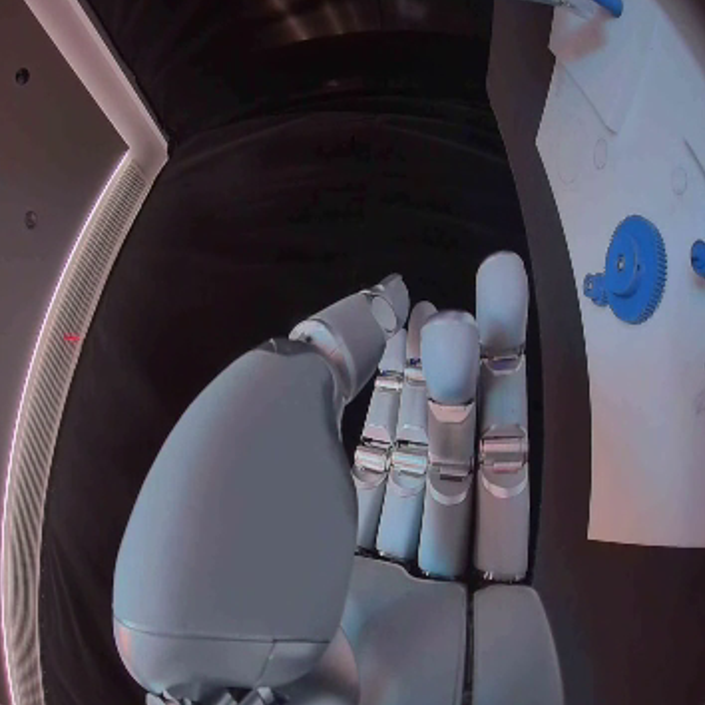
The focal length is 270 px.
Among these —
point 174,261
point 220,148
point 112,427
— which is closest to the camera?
point 112,427

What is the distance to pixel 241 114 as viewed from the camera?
3.769 feet

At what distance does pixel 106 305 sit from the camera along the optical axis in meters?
0.928

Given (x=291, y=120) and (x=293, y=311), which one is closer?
(x=293, y=311)

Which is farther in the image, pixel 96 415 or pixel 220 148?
pixel 220 148

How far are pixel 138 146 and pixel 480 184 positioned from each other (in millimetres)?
1624

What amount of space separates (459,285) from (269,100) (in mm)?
1142

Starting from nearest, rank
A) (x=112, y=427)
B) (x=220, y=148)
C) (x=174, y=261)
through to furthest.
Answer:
(x=112, y=427)
(x=174, y=261)
(x=220, y=148)

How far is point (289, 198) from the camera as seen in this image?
89.1 centimetres

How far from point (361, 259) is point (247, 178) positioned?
598 mm

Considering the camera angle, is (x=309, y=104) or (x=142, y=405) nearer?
(x=142, y=405)

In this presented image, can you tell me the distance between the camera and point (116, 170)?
0.979 meters

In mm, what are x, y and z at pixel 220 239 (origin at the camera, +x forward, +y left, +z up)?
(889, 468, 340)

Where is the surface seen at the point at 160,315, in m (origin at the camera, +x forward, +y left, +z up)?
(0.835, 0.692, 0.129)

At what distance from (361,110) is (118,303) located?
4.039 feet

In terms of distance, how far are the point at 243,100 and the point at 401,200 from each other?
959mm

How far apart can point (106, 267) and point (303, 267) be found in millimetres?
1083

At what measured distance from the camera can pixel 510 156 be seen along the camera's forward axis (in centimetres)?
40.7

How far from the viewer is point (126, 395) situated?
2.476 ft

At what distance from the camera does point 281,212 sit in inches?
34.44

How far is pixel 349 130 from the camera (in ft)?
3.166

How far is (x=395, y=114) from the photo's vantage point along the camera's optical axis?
964 millimetres

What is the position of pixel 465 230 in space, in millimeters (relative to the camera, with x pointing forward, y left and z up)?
(750, -332, 293)
